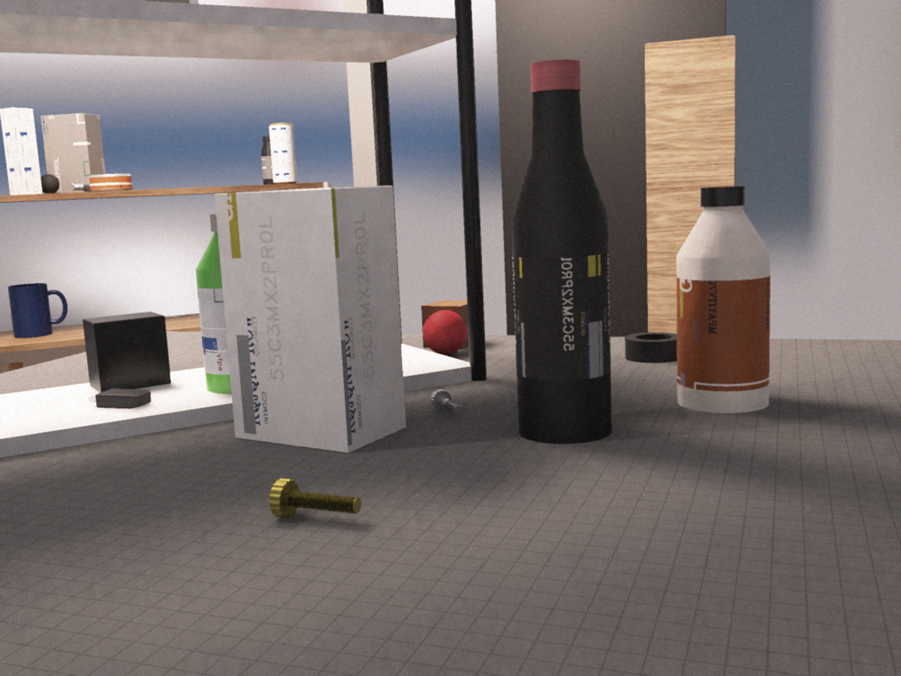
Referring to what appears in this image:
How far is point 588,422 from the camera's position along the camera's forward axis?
22.34 inches

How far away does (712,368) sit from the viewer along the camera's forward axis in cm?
62.2

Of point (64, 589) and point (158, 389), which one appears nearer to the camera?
point (64, 589)

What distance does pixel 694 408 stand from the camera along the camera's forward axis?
2.084ft

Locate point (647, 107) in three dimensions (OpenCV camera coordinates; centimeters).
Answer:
(55.3, -64.5, 258.0)

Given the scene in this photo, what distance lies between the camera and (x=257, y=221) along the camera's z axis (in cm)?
57.5

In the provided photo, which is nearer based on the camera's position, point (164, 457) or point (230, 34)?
point (164, 457)

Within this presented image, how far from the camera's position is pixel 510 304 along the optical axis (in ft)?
9.776

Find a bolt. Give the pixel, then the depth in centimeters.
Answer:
(444, 401), 65.8 centimeters

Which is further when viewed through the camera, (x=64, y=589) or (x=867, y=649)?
(x=64, y=589)

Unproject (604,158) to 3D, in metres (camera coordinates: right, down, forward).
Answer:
(0.468, -0.548, 2.801)

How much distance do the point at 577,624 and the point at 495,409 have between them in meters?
0.333

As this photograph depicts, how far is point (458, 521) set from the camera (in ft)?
1.457

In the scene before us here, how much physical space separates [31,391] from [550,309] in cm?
44.5

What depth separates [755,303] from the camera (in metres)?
0.614

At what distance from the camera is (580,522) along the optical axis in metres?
0.436

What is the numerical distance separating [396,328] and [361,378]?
0.049 meters

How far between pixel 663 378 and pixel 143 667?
511 millimetres
